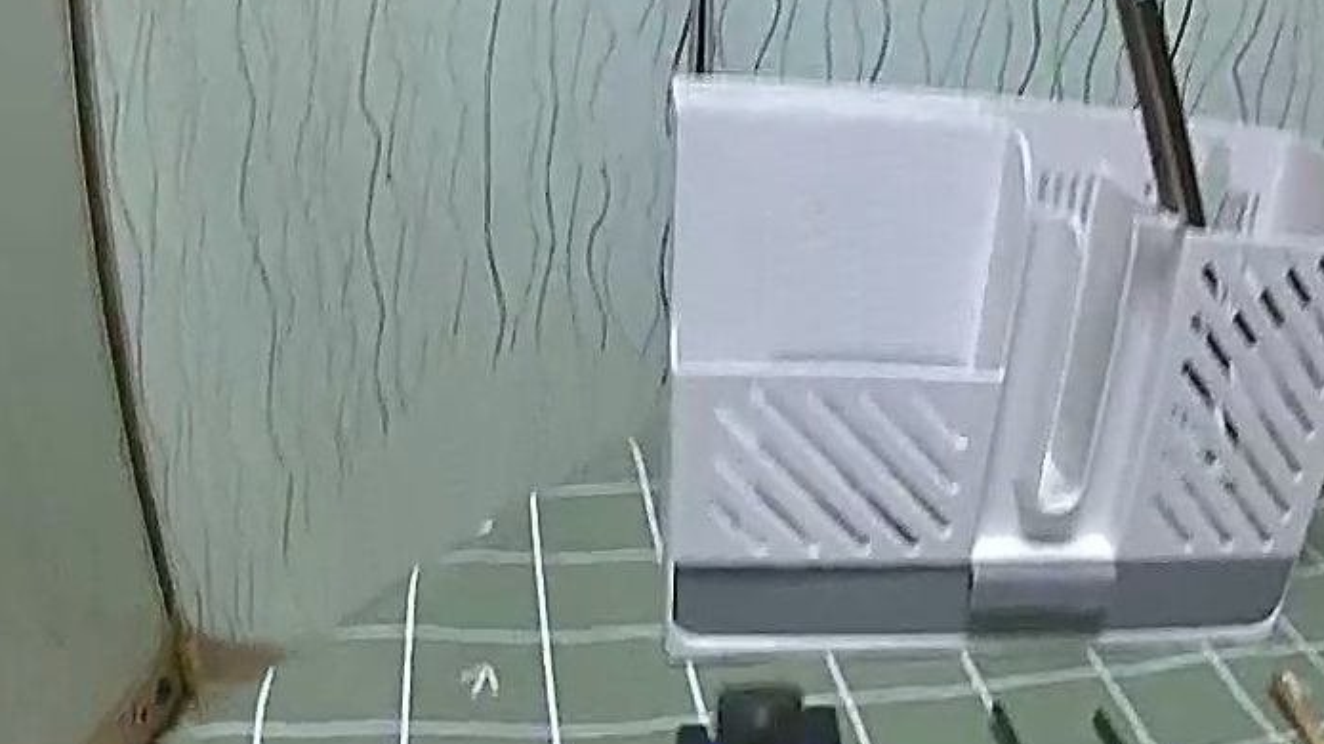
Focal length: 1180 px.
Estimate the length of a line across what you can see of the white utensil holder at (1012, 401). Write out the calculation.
Physical span ≈ 18.8 cm
Edge pixels: (1024, 626), (1036, 102)
Span in pixels = √((1036 - 1024)² + (626 - 102)²) = 524 px
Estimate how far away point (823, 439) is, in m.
0.36
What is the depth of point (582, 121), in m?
0.71
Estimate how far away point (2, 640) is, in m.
0.70
